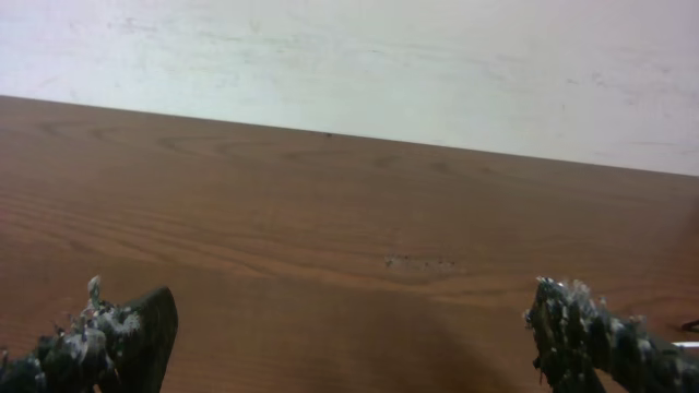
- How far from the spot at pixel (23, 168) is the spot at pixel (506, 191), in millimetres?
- 628 mm.
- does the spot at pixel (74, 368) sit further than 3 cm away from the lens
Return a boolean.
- True
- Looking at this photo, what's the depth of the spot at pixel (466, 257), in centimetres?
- 36.8 cm.
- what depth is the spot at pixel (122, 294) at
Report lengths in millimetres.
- 296 mm.
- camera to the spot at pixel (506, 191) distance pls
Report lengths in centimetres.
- 48.8 cm.
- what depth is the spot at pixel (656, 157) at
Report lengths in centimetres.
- 57.4 cm.
